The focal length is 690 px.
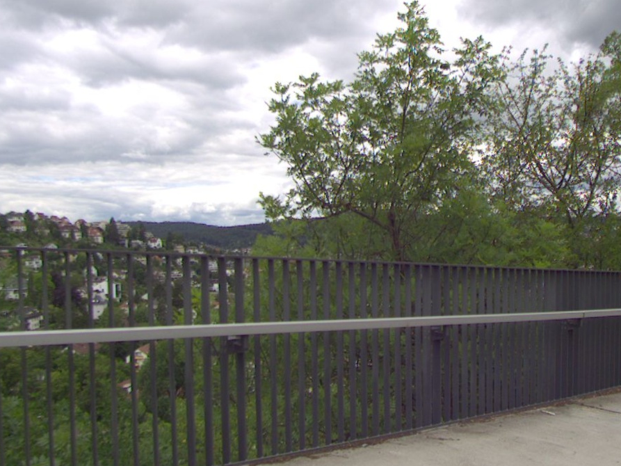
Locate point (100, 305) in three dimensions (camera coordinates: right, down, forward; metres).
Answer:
(-1.13, 0.38, 3.79)

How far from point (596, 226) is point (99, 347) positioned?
33.0 feet

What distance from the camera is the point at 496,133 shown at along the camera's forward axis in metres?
11.7

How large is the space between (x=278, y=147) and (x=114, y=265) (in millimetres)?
4669

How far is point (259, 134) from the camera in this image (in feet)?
27.1

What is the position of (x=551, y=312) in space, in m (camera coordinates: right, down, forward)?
(2.26, 0.72, 6.32)

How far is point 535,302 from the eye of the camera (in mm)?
6481

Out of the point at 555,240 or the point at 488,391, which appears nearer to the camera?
the point at 488,391

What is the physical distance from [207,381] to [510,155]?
6.40 metres

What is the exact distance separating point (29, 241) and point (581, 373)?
5.78 metres

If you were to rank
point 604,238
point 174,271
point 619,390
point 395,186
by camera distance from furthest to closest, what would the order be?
point 604,238
point 395,186
point 619,390
point 174,271

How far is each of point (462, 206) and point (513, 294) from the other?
1900mm

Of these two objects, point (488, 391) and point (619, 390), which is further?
point (488, 391)

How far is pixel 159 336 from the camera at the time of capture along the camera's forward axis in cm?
400

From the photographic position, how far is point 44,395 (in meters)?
6.18

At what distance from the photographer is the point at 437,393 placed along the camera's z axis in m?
9.27

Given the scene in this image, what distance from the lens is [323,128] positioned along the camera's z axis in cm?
872

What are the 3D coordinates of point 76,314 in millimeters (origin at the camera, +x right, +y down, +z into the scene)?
(-1251, 420, 3757)

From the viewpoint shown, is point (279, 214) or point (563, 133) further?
point (563, 133)

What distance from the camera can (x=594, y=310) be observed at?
686 cm

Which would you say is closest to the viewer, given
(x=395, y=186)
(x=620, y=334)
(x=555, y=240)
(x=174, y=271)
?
(x=174, y=271)

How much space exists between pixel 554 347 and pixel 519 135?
17.7 feet

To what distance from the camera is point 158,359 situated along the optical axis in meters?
3.99
